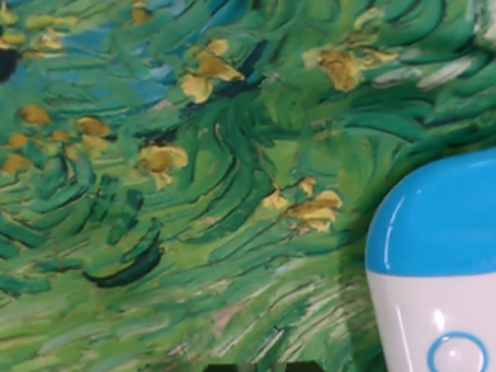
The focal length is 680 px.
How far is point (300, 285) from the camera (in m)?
0.331
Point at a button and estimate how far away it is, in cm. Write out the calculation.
Pixel: (459, 351)
Opposite edges: (428, 359), (486, 359)
Apparent span = 486 - 428 = 58 px
Real span ≈ 2.6 cm
Distance = focal length · real span / apparent span = 680 · 2.6 / 58 = 30.5 cm
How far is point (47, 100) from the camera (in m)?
0.309
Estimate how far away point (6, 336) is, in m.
0.324
